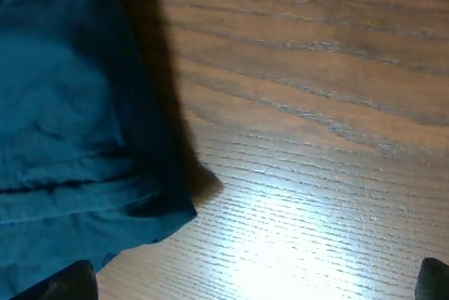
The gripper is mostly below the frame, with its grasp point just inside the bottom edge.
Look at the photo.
The forward offset of the blue cloth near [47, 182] from the gripper's fingertips along the gripper's pointing direction is 4.5in.
To grasp the blue cloth, the jaws have to slide left.
